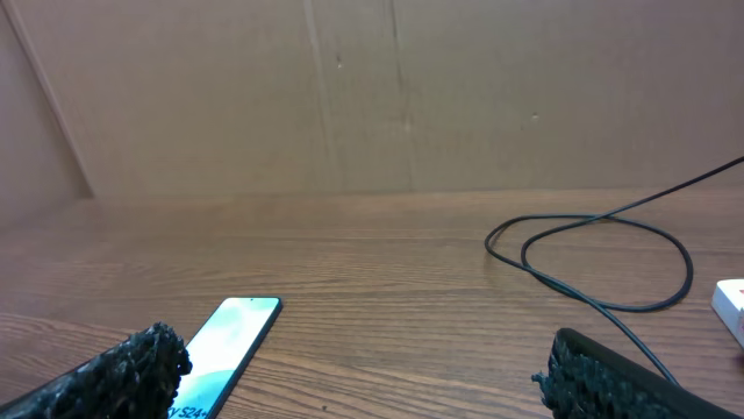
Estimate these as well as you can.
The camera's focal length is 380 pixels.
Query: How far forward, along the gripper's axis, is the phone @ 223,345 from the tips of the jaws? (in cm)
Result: The phone @ 223,345: 20.8 centimetres.
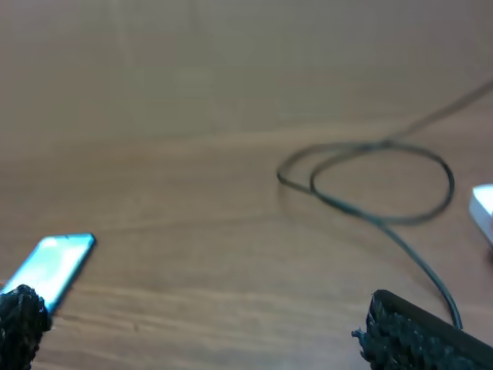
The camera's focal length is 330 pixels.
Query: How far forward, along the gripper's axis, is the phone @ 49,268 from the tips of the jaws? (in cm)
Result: The phone @ 49,268: 22.4 centimetres.
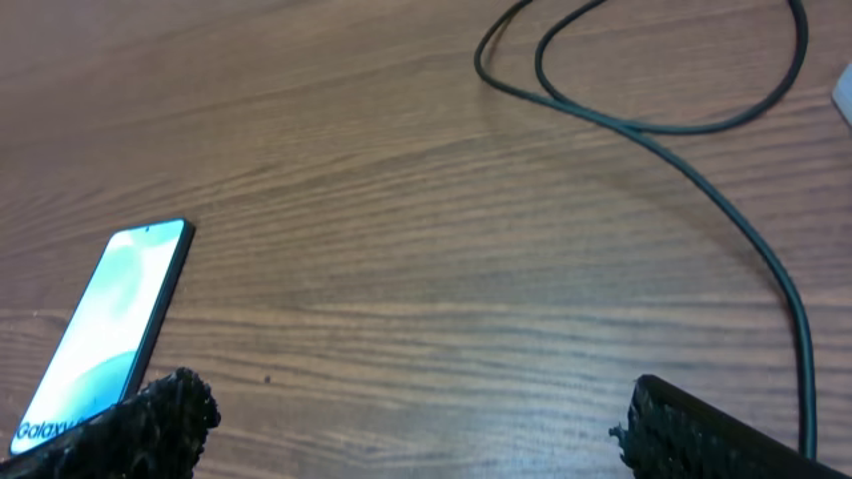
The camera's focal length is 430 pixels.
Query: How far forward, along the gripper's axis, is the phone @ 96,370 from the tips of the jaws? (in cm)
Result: The phone @ 96,370: 13.4 centimetres.
